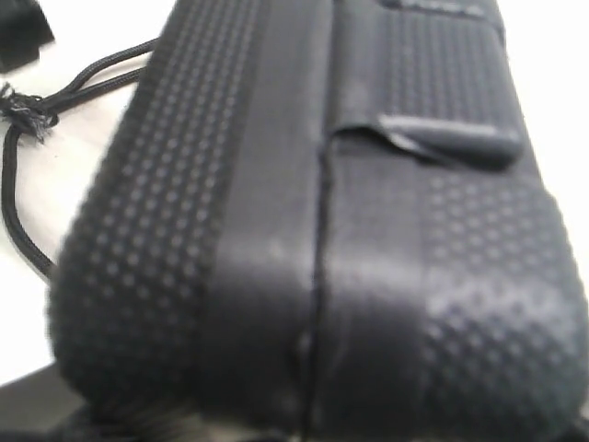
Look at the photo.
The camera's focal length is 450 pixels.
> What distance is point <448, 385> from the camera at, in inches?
It's roughly 1.9 in from the lens.
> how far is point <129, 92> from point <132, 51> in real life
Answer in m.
I get 0.034 m.
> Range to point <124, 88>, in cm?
Close to 29.9 cm.
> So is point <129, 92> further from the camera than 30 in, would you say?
no
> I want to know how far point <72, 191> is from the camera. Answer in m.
Approximately 0.250 m.
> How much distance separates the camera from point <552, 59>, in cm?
51.2 cm, roughly.
